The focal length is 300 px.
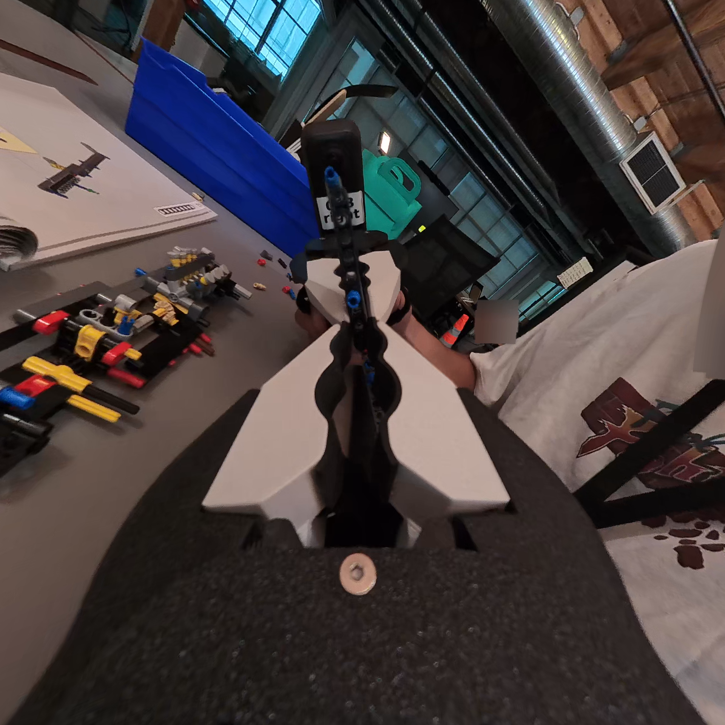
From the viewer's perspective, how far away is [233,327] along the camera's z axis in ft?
0.874

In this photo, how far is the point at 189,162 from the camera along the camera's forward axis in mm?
410

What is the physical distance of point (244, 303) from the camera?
0.997 feet

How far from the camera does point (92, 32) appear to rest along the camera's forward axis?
329.7 centimetres

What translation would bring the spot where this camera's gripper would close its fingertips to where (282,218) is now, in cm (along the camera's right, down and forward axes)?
(-12.0, -20.1, 30.4)

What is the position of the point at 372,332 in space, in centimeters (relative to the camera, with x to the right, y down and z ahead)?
(0.4, -1.3, 13.4)

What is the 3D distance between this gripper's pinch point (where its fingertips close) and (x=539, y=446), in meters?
0.245

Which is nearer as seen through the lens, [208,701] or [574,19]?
[208,701]

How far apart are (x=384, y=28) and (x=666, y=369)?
6.717 meters

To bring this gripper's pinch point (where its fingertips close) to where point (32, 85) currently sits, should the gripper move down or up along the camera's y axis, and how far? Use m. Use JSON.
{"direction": "up", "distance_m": 0.262}

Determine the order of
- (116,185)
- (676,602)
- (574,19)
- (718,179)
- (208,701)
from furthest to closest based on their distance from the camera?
(718,179)
(574,19)
(116,185)
(676,602)
(208,701)

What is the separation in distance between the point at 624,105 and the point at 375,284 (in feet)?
15.697

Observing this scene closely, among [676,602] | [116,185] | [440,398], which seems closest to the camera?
[440,398]

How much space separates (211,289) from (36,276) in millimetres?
99

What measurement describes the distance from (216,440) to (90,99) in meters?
0.561

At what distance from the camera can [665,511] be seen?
0.664 ft

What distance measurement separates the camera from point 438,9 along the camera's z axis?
12.353 ft

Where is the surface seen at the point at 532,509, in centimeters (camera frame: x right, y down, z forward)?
(3.5, 3.1, 6.3)

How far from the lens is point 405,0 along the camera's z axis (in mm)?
3881

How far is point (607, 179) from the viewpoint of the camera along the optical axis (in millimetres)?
3273

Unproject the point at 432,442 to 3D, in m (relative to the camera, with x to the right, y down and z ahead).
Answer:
(0.018, 0.021, 0.078)

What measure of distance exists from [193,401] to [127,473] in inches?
2.19

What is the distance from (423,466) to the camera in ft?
0.236

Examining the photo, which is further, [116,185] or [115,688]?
[116,185]

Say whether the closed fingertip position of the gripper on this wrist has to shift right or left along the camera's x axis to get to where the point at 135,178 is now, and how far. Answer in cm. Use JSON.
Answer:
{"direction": "left", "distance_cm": 23.7}

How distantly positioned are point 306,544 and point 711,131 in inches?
193.09

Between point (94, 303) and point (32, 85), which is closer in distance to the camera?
point (94, 303)
